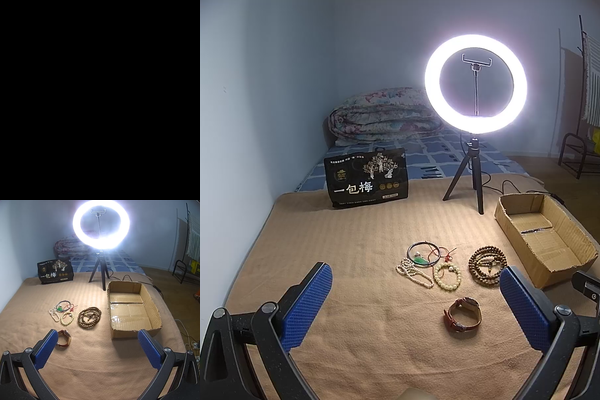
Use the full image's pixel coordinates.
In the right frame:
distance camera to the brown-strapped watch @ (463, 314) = 12 inches
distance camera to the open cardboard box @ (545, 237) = 17 inches
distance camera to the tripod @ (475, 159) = 20 inches
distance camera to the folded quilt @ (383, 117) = 44 inches
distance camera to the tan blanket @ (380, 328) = 11 inches
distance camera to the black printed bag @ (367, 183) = 22 inches
